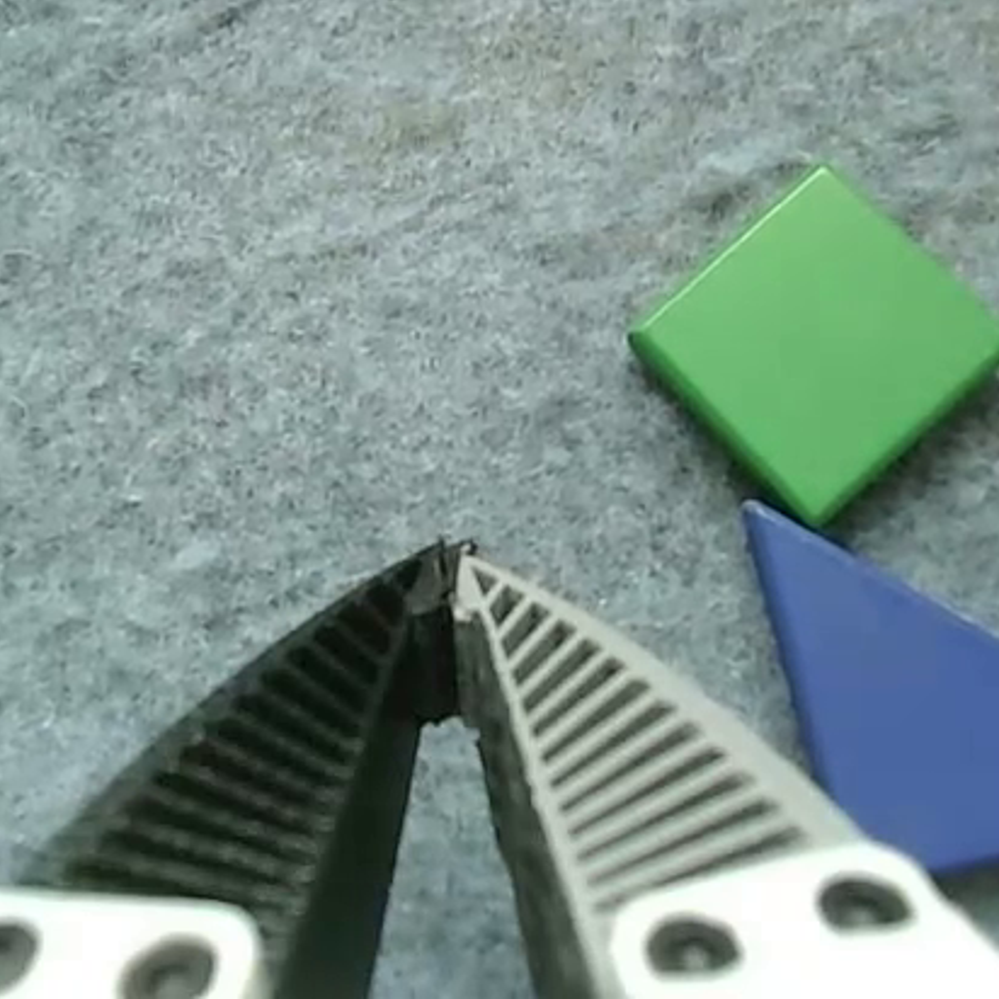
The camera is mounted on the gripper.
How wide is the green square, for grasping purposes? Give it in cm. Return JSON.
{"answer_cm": 4}
